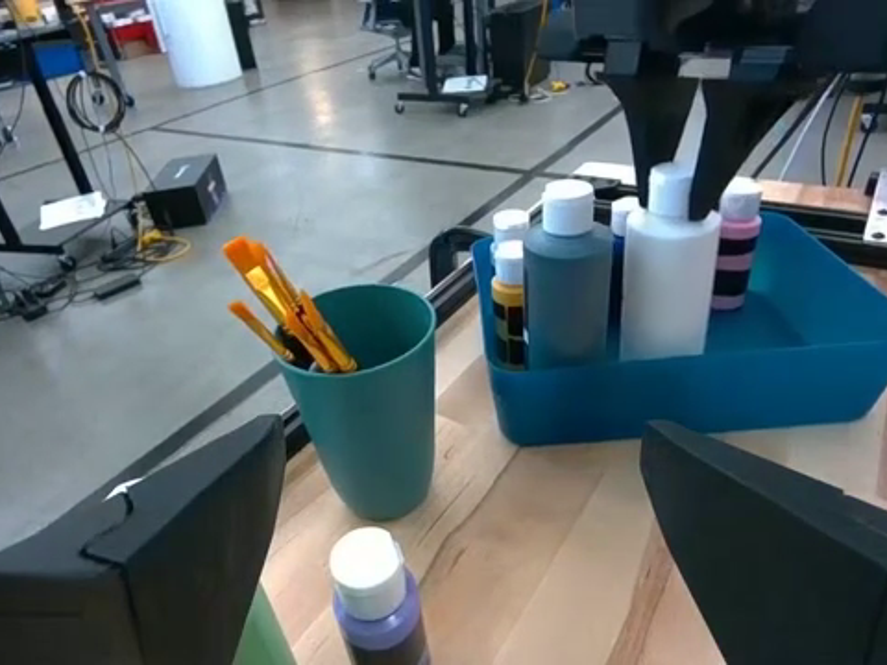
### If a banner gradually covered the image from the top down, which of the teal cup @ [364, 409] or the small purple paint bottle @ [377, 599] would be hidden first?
The teal cup

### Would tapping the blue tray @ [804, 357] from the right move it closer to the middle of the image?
Yes

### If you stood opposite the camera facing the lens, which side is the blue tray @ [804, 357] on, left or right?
Left

